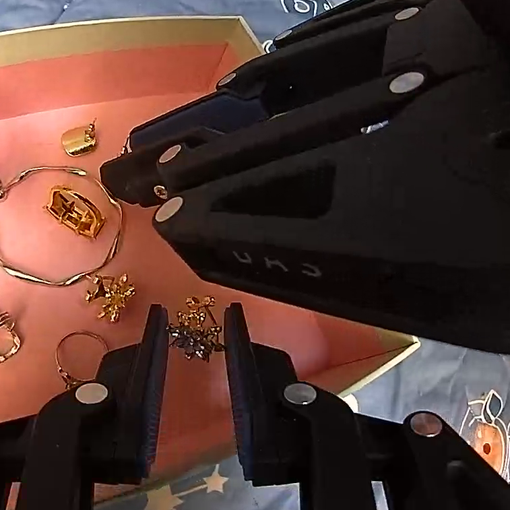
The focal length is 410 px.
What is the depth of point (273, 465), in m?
0.064
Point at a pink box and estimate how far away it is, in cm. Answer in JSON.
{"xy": [14, 91], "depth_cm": 15.2}
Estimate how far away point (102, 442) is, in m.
0.068
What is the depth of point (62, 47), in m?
0.143
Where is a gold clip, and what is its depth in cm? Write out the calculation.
Pixel: (70, 207)
Edge pixels: (50, 196), (101, 228)
Size in pixels = √((101 - 50)² + (228 - 196)²) = 60 px
Real size ≈ 2.3 cm
Depth = focal length × real size / size in pixels = 410 × 2.3 / 60 = 15.7 cm
